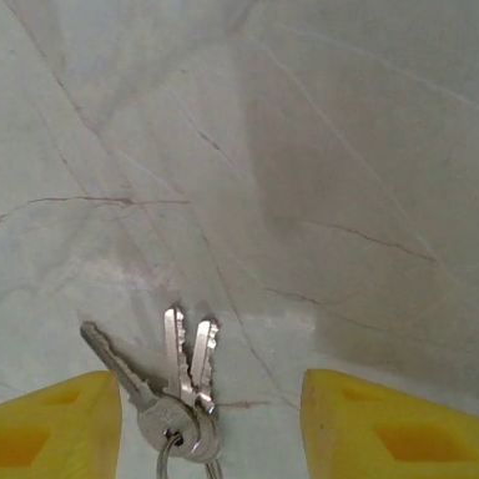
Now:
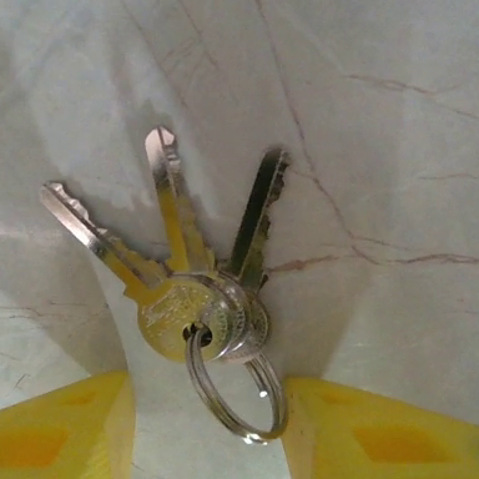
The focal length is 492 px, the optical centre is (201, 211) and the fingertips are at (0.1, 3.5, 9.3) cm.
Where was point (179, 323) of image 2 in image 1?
[162, 427]
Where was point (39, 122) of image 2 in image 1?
[81, 293]
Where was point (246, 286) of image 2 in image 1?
[208, 413]
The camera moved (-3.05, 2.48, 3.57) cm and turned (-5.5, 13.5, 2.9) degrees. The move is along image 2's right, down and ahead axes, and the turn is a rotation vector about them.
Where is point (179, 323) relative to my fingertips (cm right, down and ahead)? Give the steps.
Same point in image 1: (162, 427)
Lens distortion: small
With the camera's turn undone = (162, 427) rotated by (5.5, -13.5, -2.9) degrees = (55, 385)
Disparity in x = 55 - 179 = -124 px
Pixels from centre = 55 - 201 = -146 px
Depth = (focal length * move right - pixels from centre * move ahead) / disparity = (492 * (-3.05) - (-146) * 3.57) / (-124) = (-1500.6 - (-521.22)) / (-124) = -979.38 / (-124) = 7.9 cm
Right of the camera = (x - centre x) * depth / focal length = (179 - 201) * 7.9 / 492 = -0.4 cm
Down from the camera = (y - centre y) * depth / focal length = (323 - 211) * 7.9 / 492 = 1.8 cm
Offset = (right, down, depth) - fingertips = (-0.4, 1.8, 7.9) - (0.1, 3.5, 9.3) = (-0.5, -1.7, -1.4) cm
Between the fingers? no
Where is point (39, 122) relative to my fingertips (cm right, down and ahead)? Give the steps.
Same point in image 1: (81, 293)
Lens distortion: small
With the camera's turn undone = (81, 293) rotated by (5.5, -13.5, -2.9) degrees = (-46, 260)
Disparity in y = 260 - 122 = 138 px
Pixels from centre = 260 - 211 = 49 px
Depth = (focal length * move down - pixels from centre * move ahead) / disparity = (492 * 2.48 - 49 * 3.57) / 138 = (1220.16 - 174.93) / 138 = 1045.23 / 138 = 7.6 cm
Right of the camera = (x - centre x) * depth / focal length = (39 - 201) * 7.6 / 492 = -2.5 cm
Down from the camera = (y - centre y) * depth / focal length = (122 - 211) * 7.6 / 492 = -1.4 cm
Offset = (right, down, depth) - fingertips = (-2.5, -1.4, 7.6) - (0.1, 3.5, 9.3) = (-2.6, -4.9, -1.7) cm
Between the fingers? no
